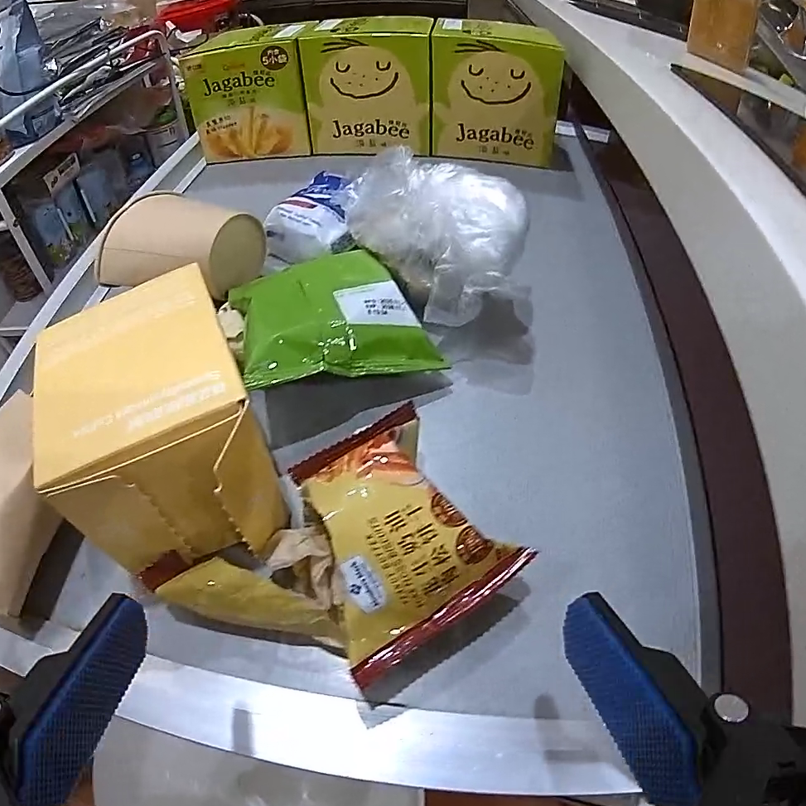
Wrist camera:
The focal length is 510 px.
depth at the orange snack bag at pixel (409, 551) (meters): 0.16
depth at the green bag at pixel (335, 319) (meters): 0.21
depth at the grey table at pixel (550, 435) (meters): 0.22
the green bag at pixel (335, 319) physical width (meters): 0.08
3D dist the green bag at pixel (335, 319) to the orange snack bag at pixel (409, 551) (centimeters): 11
